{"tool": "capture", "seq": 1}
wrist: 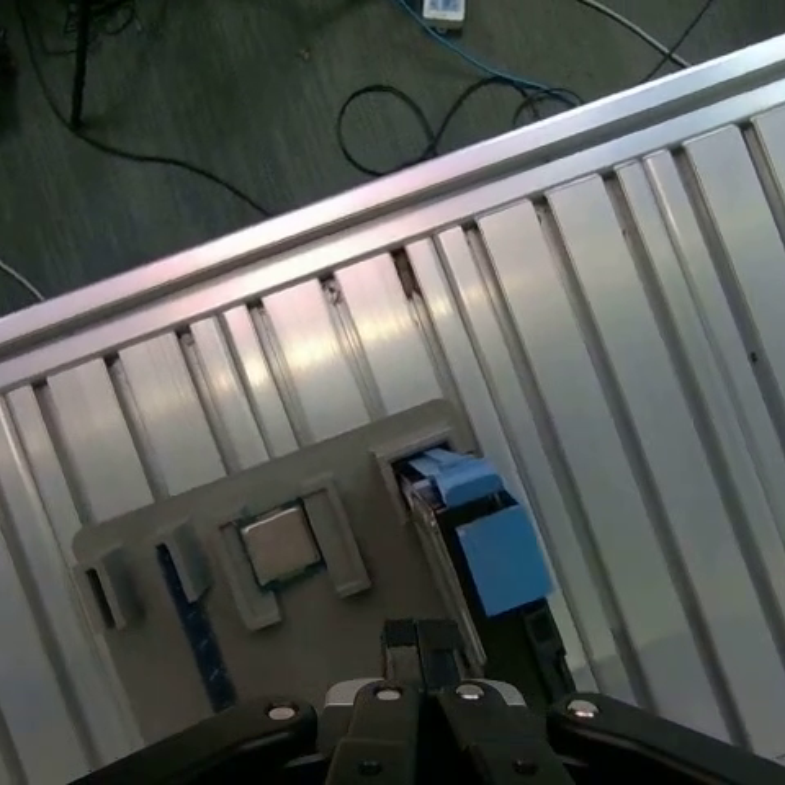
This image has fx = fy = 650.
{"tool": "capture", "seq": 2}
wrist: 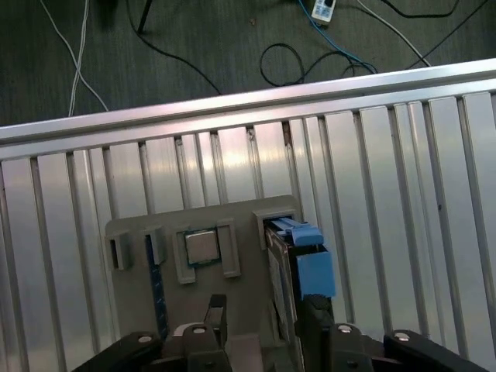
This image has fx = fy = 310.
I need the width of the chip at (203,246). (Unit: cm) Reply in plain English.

Around 3.2 centimetres, I'd say.

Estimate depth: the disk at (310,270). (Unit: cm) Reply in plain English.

17.8 centimetres or so.

